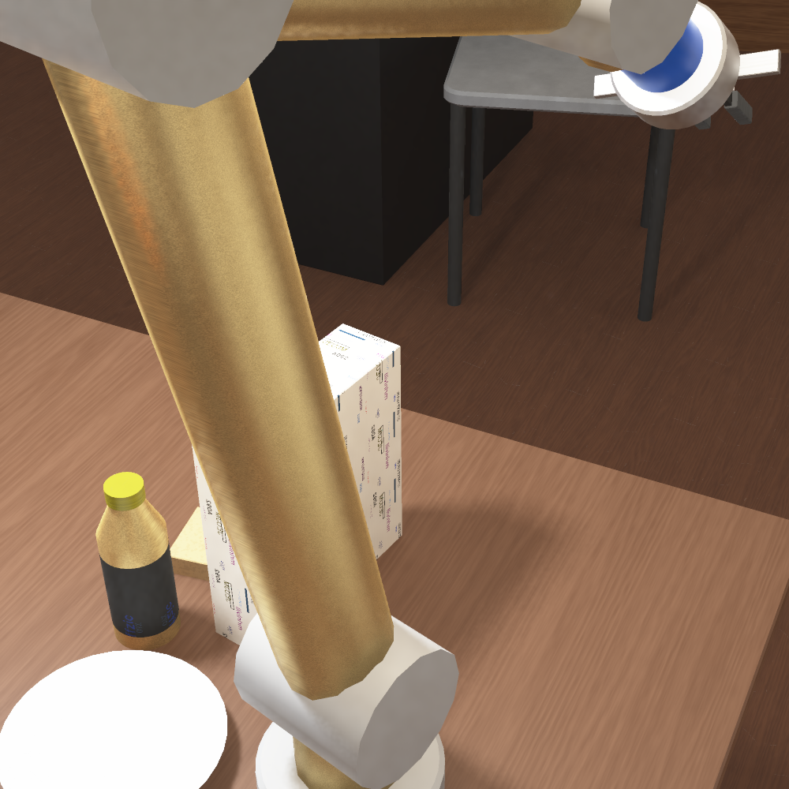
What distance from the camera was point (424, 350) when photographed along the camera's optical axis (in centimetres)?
252.5

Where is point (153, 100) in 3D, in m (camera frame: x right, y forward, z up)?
(-0.088, 0.482, 0.108)

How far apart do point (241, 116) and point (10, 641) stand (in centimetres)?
65.3

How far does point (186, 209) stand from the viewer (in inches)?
21.69

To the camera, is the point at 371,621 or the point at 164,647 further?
the point at 164,647

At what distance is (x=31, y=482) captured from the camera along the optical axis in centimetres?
122.4

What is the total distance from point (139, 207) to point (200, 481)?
0.445 metres

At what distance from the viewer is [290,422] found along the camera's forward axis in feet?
2.144

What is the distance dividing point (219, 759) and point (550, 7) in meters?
0.584

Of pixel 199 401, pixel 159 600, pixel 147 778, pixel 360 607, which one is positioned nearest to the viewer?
pixel 199 401

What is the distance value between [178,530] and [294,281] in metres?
0.594

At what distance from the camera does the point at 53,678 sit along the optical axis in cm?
100.5

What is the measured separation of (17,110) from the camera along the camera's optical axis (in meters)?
3.437

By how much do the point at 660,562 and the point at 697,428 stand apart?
1235 millimetres

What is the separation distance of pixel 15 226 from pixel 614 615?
86.42 inches

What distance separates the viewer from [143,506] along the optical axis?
993mm

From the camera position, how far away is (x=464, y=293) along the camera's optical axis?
2.692 metres

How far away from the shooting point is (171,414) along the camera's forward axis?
1306 mm

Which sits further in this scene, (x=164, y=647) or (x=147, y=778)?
(x=164, y=647)

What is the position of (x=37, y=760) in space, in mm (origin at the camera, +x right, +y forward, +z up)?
(-259, 957, -266)

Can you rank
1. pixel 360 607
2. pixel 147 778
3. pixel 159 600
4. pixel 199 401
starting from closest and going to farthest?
pixel 199 401 < pixel 360 607 < pixel 147 778 < pixel 159 600

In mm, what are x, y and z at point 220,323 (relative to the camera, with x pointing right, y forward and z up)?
(-79, 597, 32)
